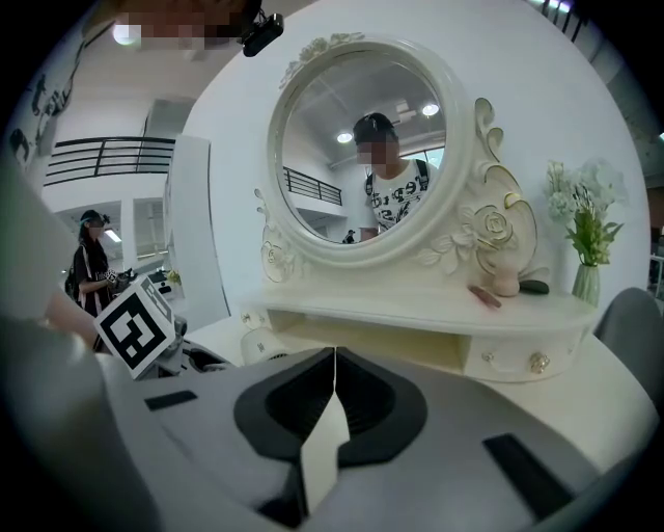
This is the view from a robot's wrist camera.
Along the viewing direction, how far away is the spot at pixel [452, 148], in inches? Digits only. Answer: 7
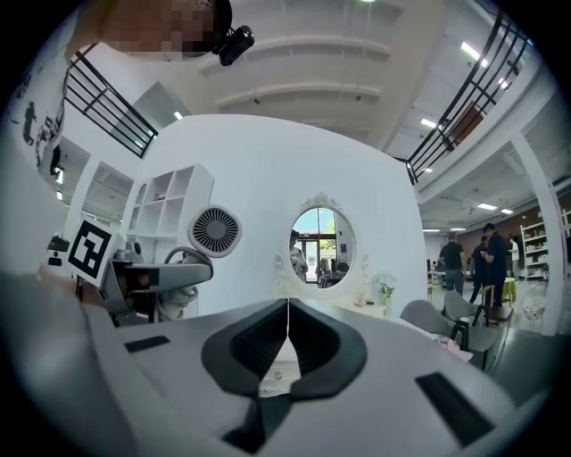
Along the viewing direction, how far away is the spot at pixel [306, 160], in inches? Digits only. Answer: 43
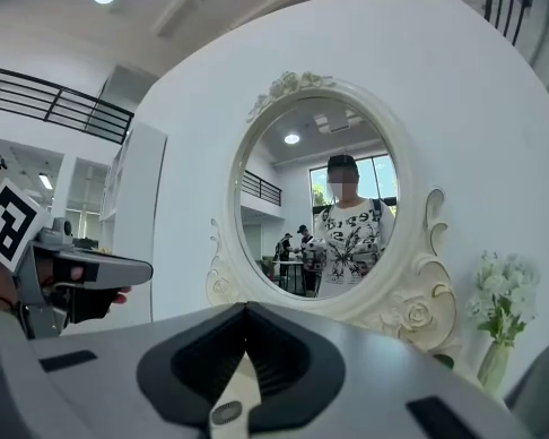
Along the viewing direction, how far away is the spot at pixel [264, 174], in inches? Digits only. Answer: 21
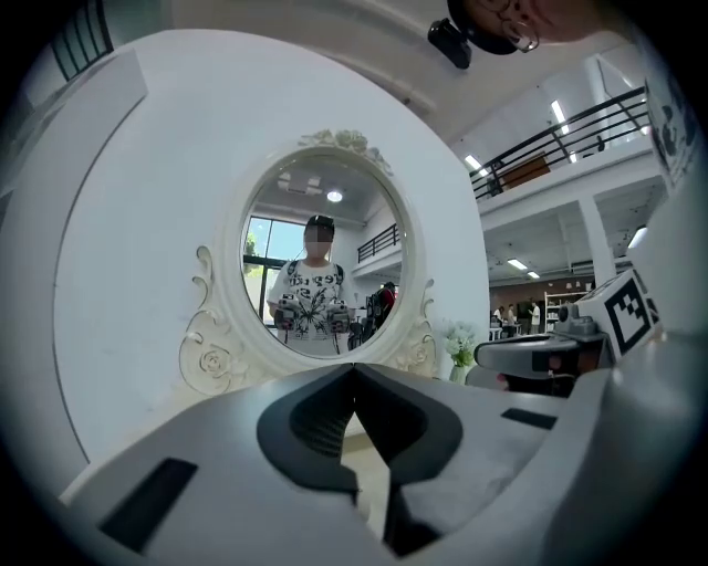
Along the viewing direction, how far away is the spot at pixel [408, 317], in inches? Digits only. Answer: 17
